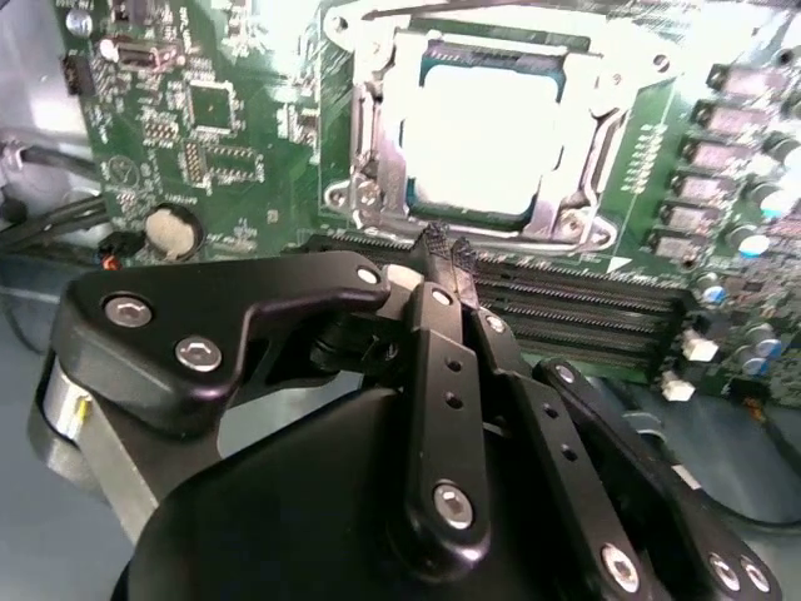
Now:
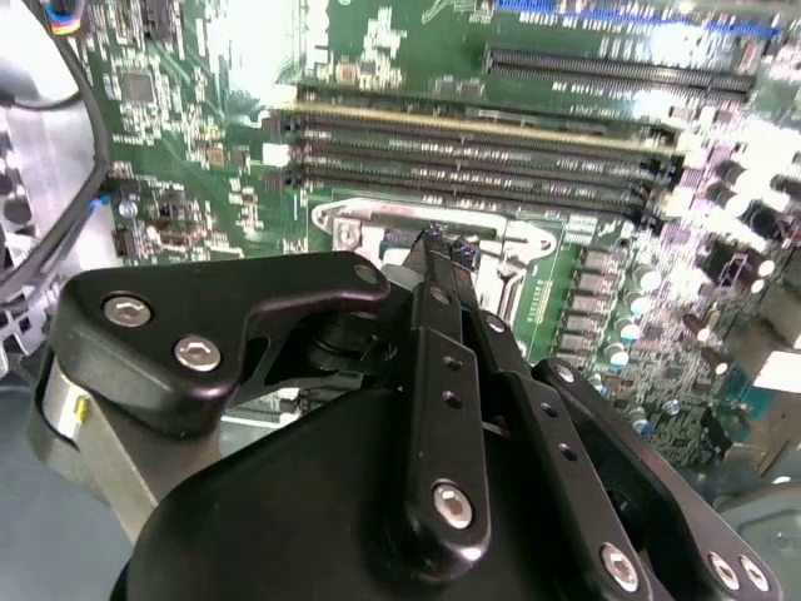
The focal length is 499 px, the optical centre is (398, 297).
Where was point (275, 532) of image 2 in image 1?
on the gripper
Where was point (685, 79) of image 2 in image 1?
out of view
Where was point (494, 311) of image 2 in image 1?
[579, 170]
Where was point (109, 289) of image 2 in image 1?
on the gripper
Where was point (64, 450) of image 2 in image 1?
on the gripper
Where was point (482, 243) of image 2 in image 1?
[570, 59]
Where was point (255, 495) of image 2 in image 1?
on the gripper
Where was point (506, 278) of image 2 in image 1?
[600, 118]
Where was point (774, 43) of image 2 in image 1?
out of view
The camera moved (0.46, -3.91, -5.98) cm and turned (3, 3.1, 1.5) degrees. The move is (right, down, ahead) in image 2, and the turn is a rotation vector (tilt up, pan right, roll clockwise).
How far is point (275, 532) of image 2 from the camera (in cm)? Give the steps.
Match in image 1: it moves with the camera, so can't triangulate
Depth by eye ~ 5.7 cm
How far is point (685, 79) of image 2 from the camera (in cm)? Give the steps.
Match in image 1: out of view, so can't triangulate
Depth by eye ~ 16.7 cm
